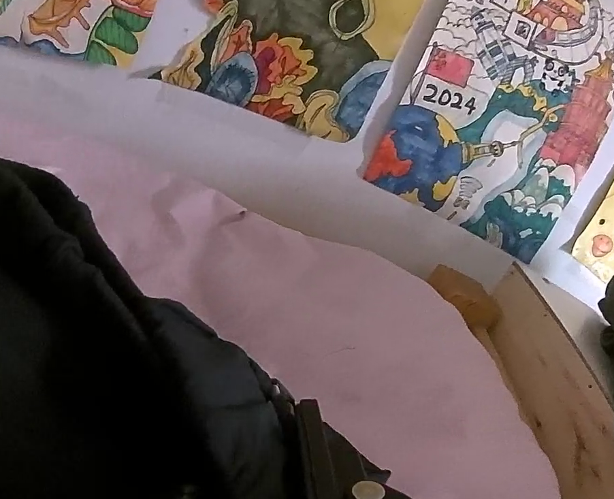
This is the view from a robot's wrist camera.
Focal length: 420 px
Question: Find the distance between point <138, 269> and the camera.
Answer: Roughly 29.7 cm

Question: I'd like the distance from the camera to point <429, 440>.
Answer: Roughly 21.4 cm

Question: Along the viewing direction, how far away is point <418, 318>?
Answer: Roughly 32.3 cm

Question: distance from camera to point <427, 346>?
Answer: Roughly 29.2 cm

Question: What's the as-the-crow-flies distance from point <418, 318> to point <427, 346>?
Answer: Roughly 3.5 cm

Question: How far away does point <448, 217> sit from the point where this was shot?
Answer: Roughly 47.7 cm

Question: Depth of point <470, 210> from the viewer?
Answer: Roughly 47.1 cm

Question: What's the 3D distance point <429, 440> to point <448, 217>?
Answer: Roughly 31.6 cm

